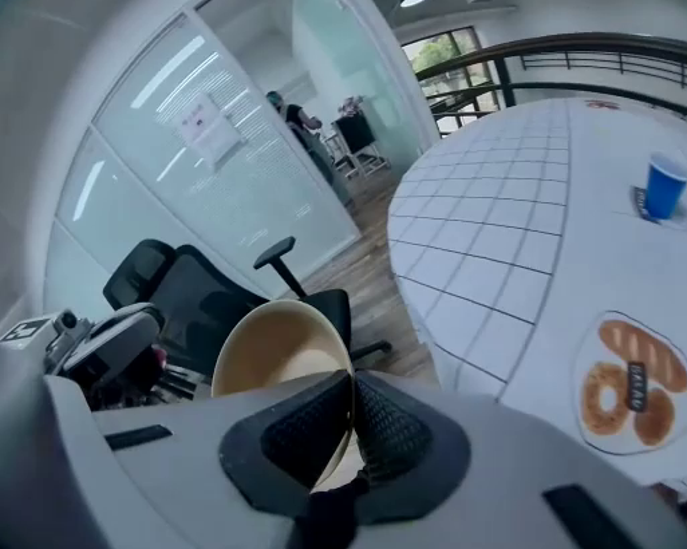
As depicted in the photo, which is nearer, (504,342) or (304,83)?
(504,342)

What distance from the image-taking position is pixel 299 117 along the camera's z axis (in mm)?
1864

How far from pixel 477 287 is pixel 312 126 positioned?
2.467 metres

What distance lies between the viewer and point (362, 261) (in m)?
1.597

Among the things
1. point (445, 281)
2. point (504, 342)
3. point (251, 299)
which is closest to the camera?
point (504, 342)

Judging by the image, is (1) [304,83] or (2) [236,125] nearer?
(2) [236,125]

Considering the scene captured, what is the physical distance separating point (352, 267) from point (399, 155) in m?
1.315

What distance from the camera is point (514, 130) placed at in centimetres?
38.8

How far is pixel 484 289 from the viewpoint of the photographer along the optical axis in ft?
0.805

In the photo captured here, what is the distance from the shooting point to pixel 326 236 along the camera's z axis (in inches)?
69.92

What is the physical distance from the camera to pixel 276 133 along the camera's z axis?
1.200 meters

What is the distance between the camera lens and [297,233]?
1.705 meters

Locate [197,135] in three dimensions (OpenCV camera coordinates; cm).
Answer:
(-103.8, -95.5, 106.4)

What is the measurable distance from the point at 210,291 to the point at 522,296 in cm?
103.2

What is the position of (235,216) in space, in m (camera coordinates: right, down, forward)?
(-0.881, -0.464, 1.491)

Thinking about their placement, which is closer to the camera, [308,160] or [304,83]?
[308,160]

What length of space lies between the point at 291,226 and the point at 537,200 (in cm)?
163.1

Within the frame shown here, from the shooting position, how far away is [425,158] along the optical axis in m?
0.563

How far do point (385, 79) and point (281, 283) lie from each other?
2026mm

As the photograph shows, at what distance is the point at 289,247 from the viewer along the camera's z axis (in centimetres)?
76.8

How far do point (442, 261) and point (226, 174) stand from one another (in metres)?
1.591

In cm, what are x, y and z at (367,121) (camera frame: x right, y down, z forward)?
(26.2, -177.4, 196.3)

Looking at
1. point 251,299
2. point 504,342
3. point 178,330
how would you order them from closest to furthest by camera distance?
point 504,342 < point 178,330 < point 251,299
